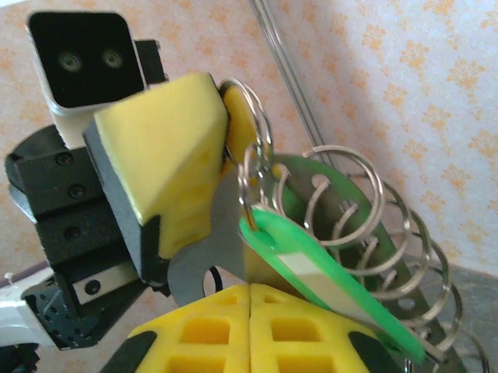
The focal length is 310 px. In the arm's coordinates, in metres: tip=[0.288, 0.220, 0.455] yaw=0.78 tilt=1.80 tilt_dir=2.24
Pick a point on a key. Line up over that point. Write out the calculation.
Key: pixel (327, 272)
Going straight down, the gripper lands at: (253, 298)
Offset right in the image: about 0.023 m
Offset up in the image: about -0.023 m (as if seen from straight overhead; perspective puts the point's pixel above the landing spot)
Image right, in the arm's axes = (cos(yaw), sin(yaw)) = (cos(0.78), sin(0.78)) = (0.711, 0.703)
Image up, in the arm's axes = (-sin(yaw), cos(yaw)) = (-0.703, 0.711)
Move = offset right * image right + offset up * image up = 0.023 * (0.711, 0.703) + (-0.023) * (-0.703, 0.711) = (0.033, 0.000) m
Target = tip + move = (0.288, 0.220) + (0.033, 0.000) = (0.321, 0.220) m
Length of the move = sqrt(0.033^2 + 0.000^2) = 0.033 m
Already lined up (within 0.02 m)? 0.033 >= 0.02, so no
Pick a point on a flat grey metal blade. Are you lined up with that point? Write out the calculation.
Flat grey metal blade: pixel (214, 249)
Going straight down, the gripper lands at: (253, 298)
Offset right in the image: about -0.007 m
Offset up in the image: about 0.011 m
Image right, in the arm's axes = (cos(yaw), sin(yaw)) = (cos(0.78), sin(0.78)) = (0.711, 0.703)
Image up, in the arm's axes = (-sin(yaw), cos(yaw)) = (-0.703, 0.711)
Move = offset right * image right + offset up * image up = -0.007 * (0.711, 0.703) + 0.011 * (-0.703, 0.711) = (-0.013, 0.003) m
Target = tip + move = (0.288, 0.220) + (-0.013, 0.003) = (0.275, 0.223) m
Length of the move = sqrt((-0.013)^2 + 0.003^2) = 0.013 m
Lined up (within 0.02 m)? 0.013 < 0.02, so yes
